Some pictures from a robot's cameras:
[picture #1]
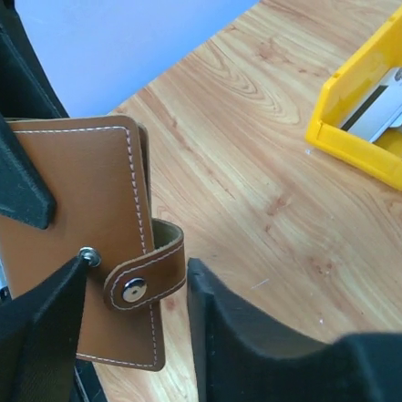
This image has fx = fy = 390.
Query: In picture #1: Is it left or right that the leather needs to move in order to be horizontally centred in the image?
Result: right
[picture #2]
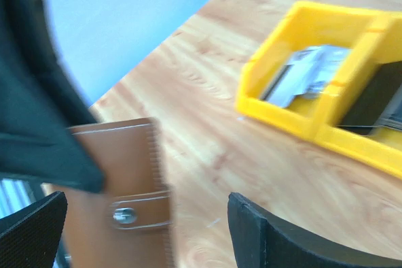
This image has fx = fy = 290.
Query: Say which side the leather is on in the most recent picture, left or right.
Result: left
